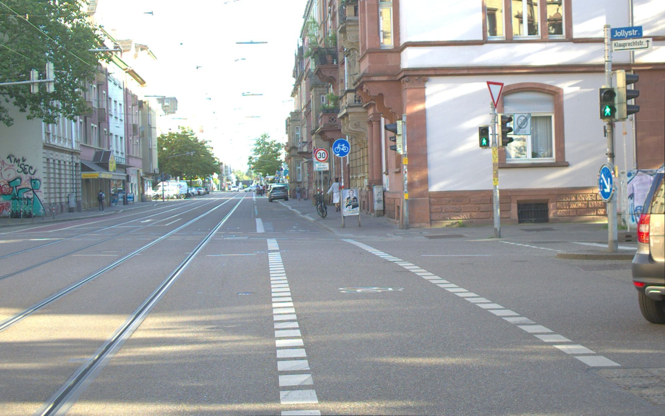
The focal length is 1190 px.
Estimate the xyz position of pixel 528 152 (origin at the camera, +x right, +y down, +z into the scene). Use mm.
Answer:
(6233, -1600, 37319)

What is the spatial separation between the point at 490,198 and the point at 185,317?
23.9 meters

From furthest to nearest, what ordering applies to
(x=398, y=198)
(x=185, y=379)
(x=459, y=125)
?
1. (x=398, y=198)
2. (x=459, y=125)
3. (x=185, y=379)

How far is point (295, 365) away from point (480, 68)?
27.7 metres

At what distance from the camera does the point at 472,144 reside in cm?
3655

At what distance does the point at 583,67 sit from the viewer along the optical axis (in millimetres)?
36541

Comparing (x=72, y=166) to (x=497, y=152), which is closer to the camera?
(x=497, y=152)

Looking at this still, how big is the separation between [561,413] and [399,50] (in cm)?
3093

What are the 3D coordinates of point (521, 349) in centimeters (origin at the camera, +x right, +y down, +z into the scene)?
(169, 128, 1050)

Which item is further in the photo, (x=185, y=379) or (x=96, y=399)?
(x=185, y=379)

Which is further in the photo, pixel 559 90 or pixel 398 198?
pixel 398 198

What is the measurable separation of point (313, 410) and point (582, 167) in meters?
30.1

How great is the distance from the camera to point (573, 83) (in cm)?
3670

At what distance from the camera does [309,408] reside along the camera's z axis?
26.0ft

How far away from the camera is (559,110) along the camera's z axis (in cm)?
3693

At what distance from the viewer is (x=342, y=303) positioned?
14.4 m

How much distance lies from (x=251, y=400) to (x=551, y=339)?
12.2 feet

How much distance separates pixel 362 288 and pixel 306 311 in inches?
111

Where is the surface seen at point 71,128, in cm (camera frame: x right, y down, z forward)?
(-1716, -493, 7872)

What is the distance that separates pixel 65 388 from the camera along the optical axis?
9.00 m

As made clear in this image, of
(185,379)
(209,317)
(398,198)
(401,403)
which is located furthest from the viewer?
(398,198)

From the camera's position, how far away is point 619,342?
10847 millimetres

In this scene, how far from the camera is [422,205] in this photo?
3636cm
